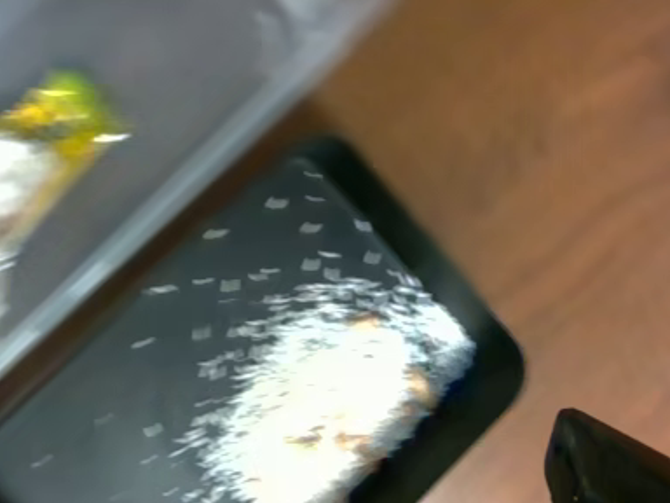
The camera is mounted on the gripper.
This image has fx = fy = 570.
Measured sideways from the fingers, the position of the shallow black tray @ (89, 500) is 3.6 in left.
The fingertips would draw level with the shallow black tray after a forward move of 6.0 in.
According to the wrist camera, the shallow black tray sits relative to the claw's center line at 7.0 in down.
